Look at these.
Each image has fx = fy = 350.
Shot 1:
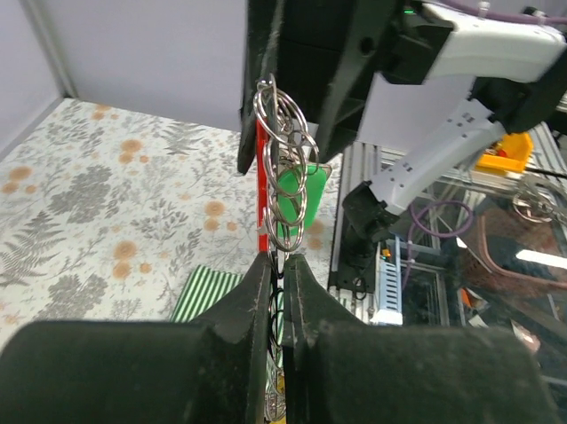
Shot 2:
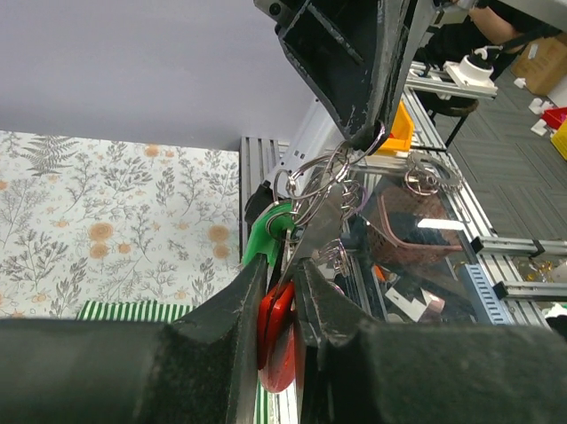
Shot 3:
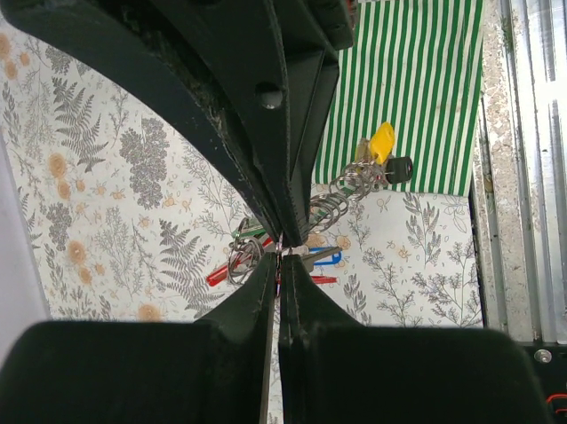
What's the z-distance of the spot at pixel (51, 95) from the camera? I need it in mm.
Approx. 544mm.
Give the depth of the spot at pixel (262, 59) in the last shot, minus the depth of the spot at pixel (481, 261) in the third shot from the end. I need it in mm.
-608mm.
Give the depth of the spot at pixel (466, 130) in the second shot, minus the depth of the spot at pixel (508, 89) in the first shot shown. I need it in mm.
2372mm.
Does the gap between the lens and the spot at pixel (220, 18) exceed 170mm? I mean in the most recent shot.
Nope.
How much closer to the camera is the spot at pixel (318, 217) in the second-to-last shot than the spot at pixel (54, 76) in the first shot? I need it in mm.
719mm.
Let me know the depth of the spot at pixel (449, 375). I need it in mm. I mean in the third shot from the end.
Approx. 30mm.
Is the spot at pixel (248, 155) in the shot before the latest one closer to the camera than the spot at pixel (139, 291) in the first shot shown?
Nope.
